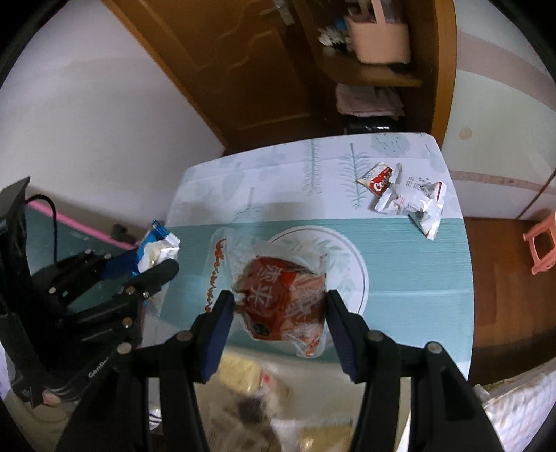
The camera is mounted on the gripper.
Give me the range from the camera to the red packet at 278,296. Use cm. 10.4 centimeters
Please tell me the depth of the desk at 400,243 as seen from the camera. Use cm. 29.3 centimeters
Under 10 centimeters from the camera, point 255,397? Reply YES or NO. NO
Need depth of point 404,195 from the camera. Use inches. 10.5 inches
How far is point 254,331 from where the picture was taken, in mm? 108 millimeters
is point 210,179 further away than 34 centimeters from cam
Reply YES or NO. YES
